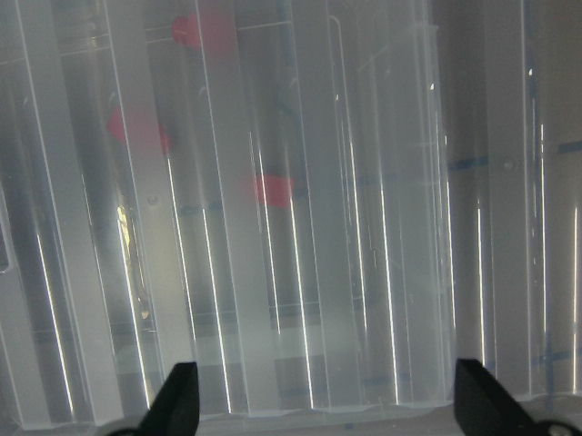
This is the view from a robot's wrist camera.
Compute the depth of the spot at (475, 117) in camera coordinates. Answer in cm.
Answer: 45.1 centimeters
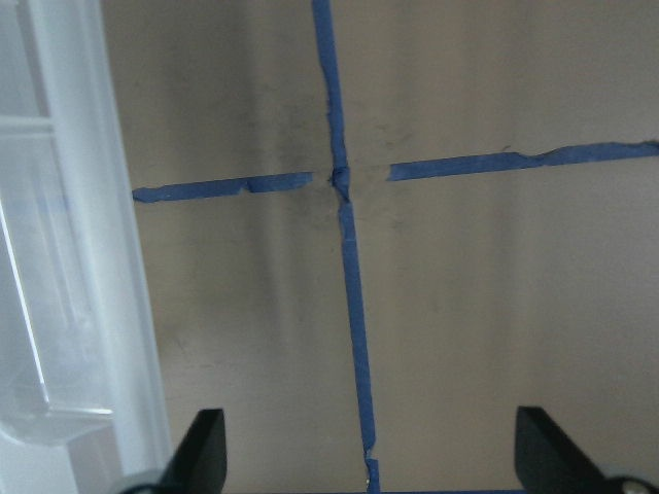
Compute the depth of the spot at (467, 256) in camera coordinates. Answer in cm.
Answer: 29.2 centimeters
